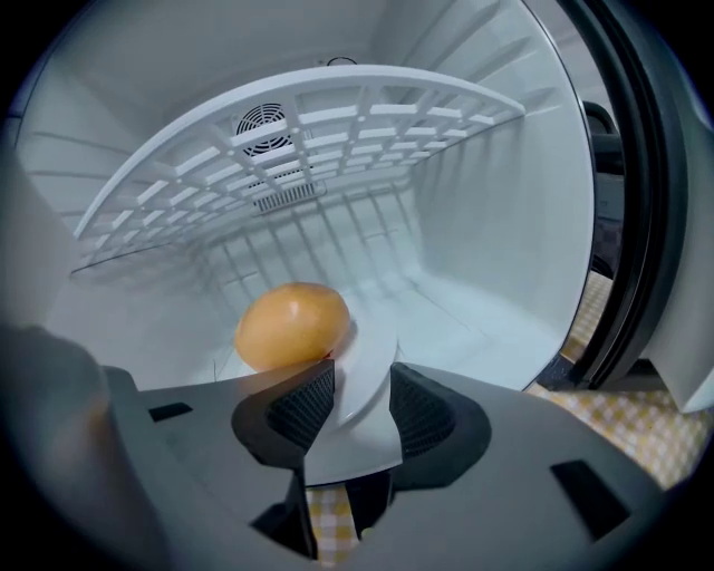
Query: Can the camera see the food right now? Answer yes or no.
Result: yes
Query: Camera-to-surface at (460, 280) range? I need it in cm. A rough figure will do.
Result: 19 cm
